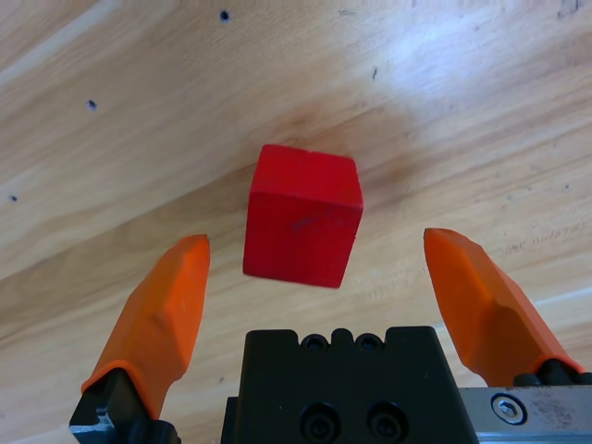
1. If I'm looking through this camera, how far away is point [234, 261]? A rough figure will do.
roughly 19 cm
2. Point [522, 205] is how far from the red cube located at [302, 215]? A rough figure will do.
roughly 11 cm
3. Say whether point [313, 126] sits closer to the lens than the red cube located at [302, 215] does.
no
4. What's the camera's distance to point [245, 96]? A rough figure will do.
roughly 14 cm
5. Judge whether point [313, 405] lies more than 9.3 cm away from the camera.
no
